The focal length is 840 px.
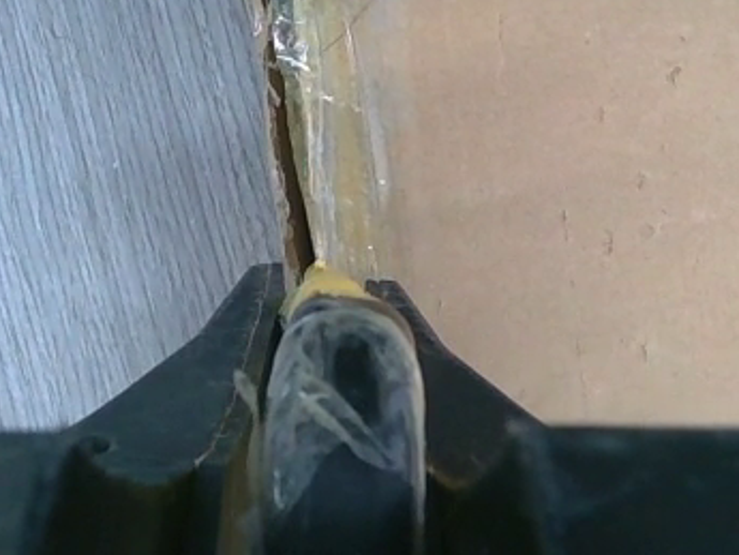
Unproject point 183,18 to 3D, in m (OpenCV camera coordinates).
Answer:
(-0.053, -0.074, 0.233)

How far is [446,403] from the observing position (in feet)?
0.296

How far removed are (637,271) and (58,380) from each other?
0.501ft

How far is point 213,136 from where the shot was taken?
9.25 inches

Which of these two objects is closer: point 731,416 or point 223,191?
point 731,416

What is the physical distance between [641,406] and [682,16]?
3.62 inches

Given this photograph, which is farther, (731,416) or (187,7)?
(187,7)

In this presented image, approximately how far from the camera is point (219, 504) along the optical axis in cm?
6.2

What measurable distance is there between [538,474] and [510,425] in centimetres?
4.7

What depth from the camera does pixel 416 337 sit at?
110mm

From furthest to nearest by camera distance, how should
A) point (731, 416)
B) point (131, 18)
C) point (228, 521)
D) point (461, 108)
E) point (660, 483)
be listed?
point (131, 18) > point (731, 416) > point (461, 108) > point (228, 521) > point (660, 483)

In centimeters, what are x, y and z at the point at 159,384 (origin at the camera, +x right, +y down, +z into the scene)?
(-2.3, 1.2, 9.4)

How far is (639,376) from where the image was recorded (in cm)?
20.0

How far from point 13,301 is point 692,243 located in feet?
0.576

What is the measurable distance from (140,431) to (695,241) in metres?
0.157

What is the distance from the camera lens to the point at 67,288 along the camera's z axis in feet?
0.750

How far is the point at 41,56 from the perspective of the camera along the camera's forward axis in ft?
0.740

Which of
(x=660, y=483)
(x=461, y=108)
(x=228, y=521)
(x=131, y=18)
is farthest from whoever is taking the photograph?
(x=131, y=18)

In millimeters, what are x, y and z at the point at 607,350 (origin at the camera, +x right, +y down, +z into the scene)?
(55, 16, 198)

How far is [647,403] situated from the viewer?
0.662 ft

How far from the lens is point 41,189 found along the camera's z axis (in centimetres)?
22.7

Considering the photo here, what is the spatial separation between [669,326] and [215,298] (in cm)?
11.9

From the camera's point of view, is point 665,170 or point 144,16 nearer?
point 665,170
